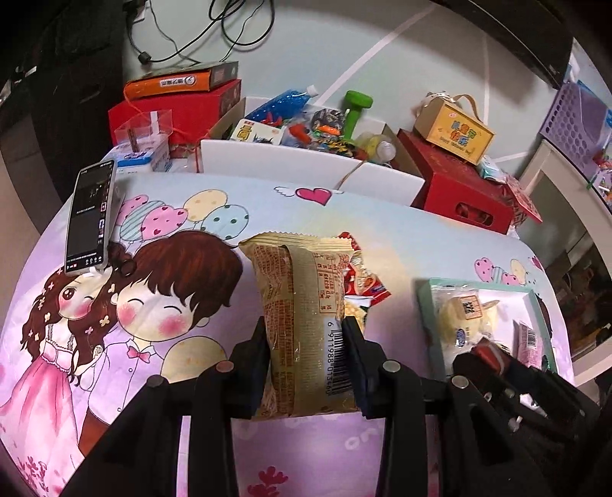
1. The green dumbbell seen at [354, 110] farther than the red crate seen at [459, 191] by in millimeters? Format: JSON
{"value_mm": 83}
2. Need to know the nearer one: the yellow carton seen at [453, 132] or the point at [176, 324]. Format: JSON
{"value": "point at [176, 324]"}
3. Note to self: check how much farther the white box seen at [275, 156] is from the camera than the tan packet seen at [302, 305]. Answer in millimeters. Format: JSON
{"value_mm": 257}
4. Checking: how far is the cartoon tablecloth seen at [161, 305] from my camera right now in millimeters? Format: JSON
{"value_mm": 196}
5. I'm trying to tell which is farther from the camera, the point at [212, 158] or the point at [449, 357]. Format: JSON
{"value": "point at [212, 158]"}
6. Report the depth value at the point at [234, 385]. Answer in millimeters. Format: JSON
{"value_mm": 72}
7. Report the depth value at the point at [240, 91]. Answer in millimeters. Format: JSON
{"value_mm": 500}
